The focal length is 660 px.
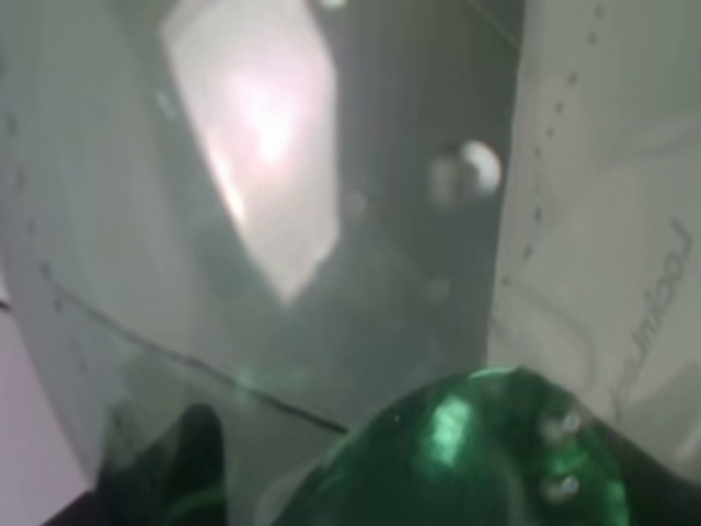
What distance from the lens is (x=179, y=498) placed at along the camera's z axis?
0.096m

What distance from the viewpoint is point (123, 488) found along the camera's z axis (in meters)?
0.091
